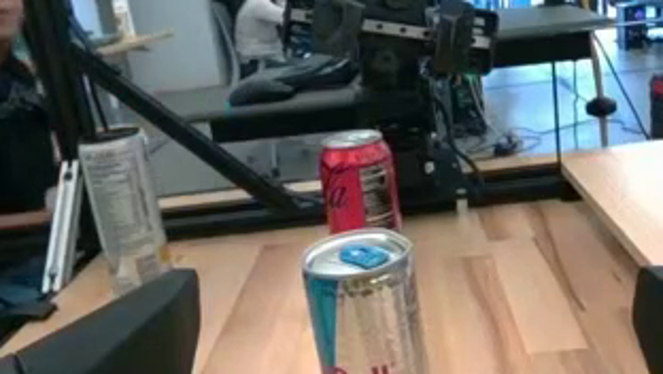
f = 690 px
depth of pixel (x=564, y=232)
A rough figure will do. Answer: approx. 65 centimetres
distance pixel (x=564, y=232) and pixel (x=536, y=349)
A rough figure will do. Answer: approx. 21 centimetres
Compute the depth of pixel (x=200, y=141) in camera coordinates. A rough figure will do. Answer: approx. 77 centimetres
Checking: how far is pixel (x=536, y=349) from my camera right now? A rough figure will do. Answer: approx. 47 centimetres
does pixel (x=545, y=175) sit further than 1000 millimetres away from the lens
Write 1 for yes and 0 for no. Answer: 0
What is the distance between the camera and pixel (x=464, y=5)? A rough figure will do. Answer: approx. 57 centimetres
